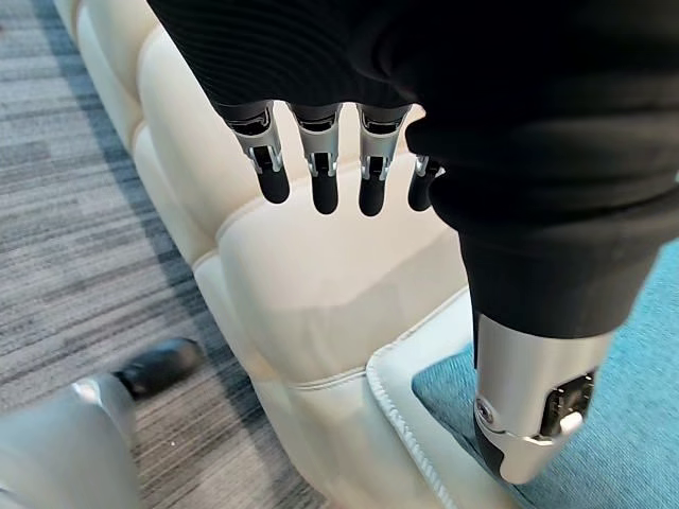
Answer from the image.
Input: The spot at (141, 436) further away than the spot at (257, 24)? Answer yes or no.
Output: yes
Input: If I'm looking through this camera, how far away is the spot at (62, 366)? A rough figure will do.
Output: From the viewpoint of this photo, the spot at (62, 366) is 49 cm away.
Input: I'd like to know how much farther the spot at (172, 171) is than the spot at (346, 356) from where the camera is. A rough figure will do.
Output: From the camera, the spot at (172, 171) is more distant than the spot at (346, 356) by 10 cm.
